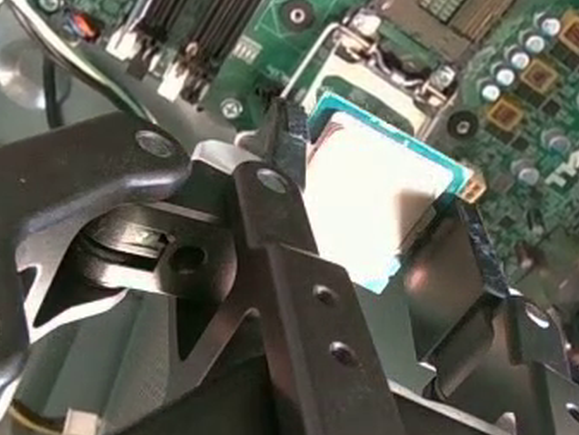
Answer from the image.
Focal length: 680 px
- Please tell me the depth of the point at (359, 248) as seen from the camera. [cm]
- About 15.8 centimetres.
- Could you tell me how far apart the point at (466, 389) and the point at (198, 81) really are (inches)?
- About 6.5 inches.
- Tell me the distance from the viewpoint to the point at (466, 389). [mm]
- About 118 millimetres.
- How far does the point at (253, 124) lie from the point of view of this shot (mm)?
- About 261 millimetres.
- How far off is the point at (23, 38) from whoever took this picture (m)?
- About 0.258 metres.
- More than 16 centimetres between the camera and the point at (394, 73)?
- Yes.
